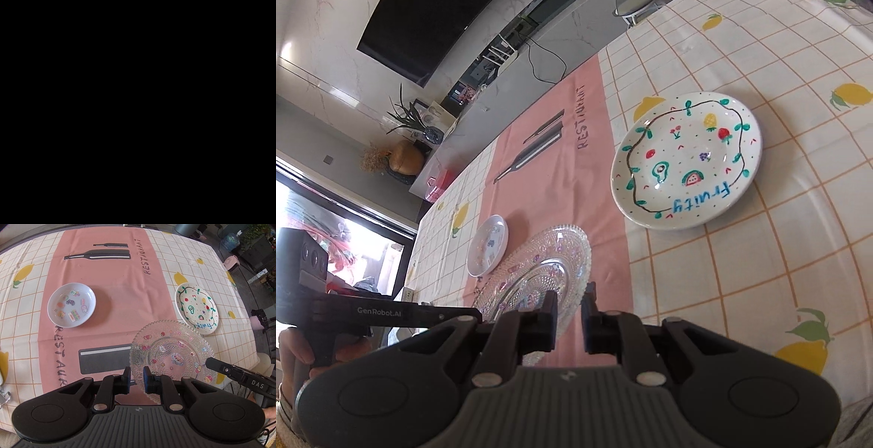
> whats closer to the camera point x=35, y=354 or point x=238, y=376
Point x=238, y=376.
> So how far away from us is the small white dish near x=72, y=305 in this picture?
About 22.1 centimetres.
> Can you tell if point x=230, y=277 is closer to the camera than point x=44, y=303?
No.
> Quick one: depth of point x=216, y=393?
About 6.5 centimetres.
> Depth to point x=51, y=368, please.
About 18.9 centimetres.
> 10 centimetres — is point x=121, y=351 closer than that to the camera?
No.
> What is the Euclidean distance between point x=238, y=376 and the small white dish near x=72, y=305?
About 30.7 centimetres.
